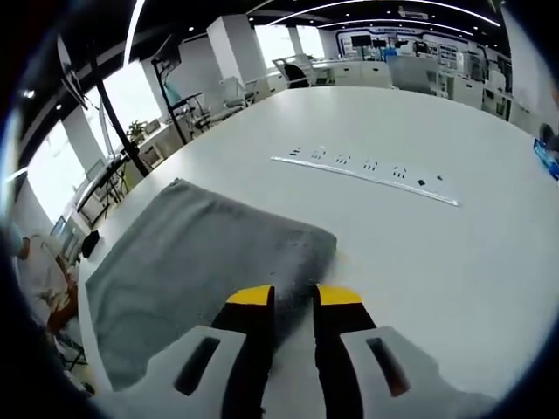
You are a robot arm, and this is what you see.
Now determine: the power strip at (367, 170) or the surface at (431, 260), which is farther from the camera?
the power strip at (367, 170)
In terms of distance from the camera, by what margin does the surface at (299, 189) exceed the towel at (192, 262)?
4.8 cm
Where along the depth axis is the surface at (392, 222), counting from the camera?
16.3 cm
